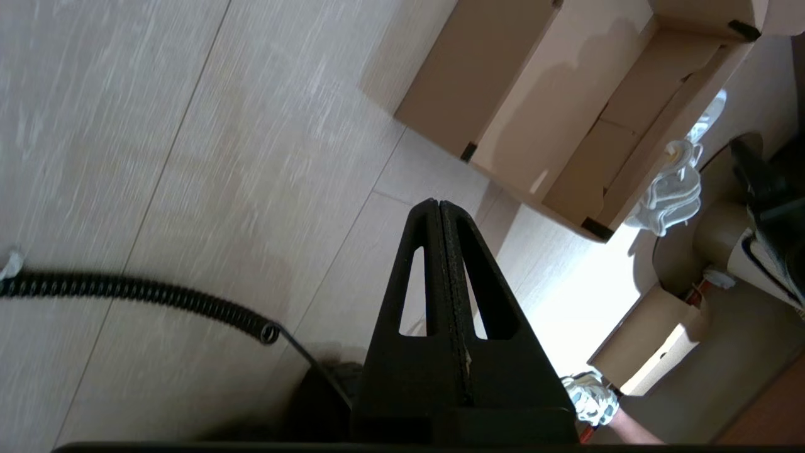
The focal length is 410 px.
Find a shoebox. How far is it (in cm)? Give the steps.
Location: (661, 331)
Edges: (612, 384), (685, 303)
Size in the image = sqrt((685 - 612)**2 + (384 - 303)**2) = 109 px
Actual size ~ 26.9 cm
Depth = focal length * actual size / size in the image = 410 * 26.9 / 109 = 101.2 cm
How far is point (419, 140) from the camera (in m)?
0.460
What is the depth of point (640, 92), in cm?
56.1
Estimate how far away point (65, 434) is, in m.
0.420
